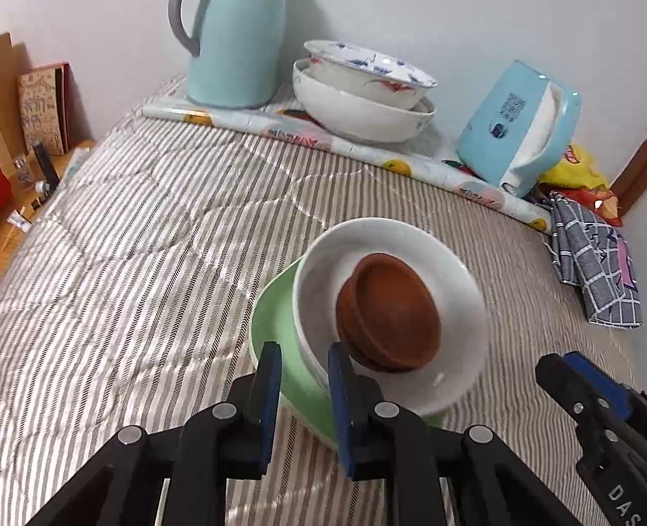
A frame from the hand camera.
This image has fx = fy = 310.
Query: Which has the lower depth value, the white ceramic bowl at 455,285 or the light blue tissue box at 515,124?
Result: the white ceramic bowl
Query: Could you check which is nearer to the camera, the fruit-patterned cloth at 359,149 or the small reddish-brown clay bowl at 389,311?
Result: the small reddish-brown clay bowl
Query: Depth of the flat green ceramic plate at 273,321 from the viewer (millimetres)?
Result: around 181 mm
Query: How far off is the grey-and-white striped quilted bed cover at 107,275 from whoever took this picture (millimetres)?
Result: around 203 mm
